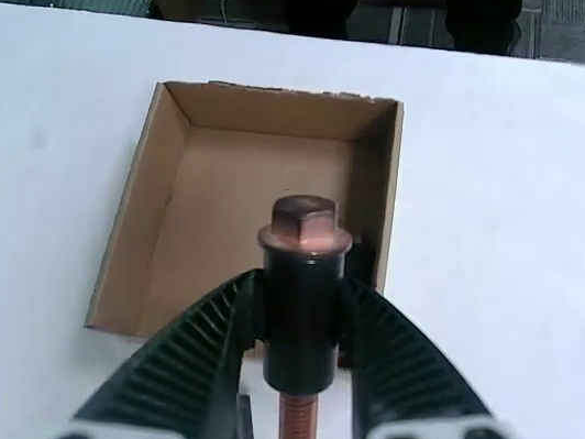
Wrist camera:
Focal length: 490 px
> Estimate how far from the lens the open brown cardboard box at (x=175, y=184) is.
around 13.4 inches
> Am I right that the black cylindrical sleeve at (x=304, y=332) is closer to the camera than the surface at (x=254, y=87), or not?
yes
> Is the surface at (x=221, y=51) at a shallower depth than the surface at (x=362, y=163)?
no
